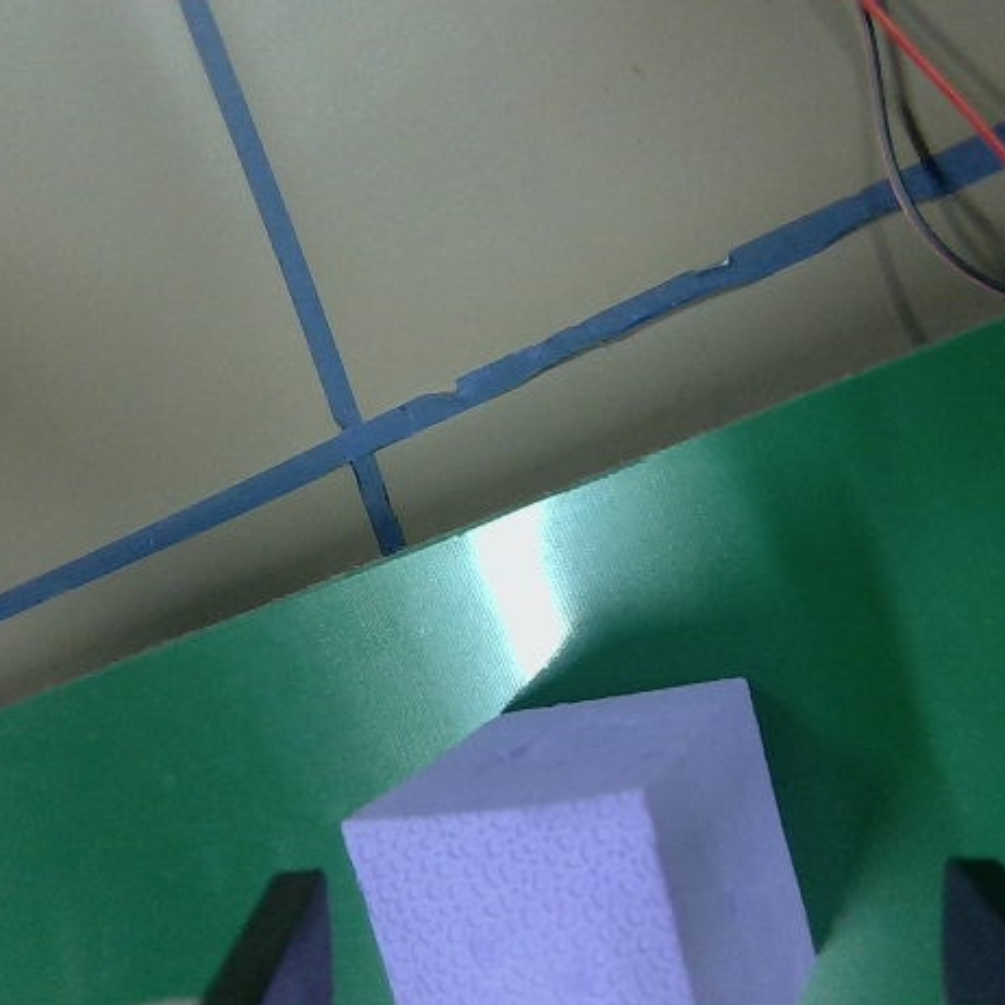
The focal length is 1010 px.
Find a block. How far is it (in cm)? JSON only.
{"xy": [586, 892], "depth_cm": 16.2}
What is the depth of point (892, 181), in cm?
24.5
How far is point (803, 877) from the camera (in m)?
0.209
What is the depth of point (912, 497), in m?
0.192
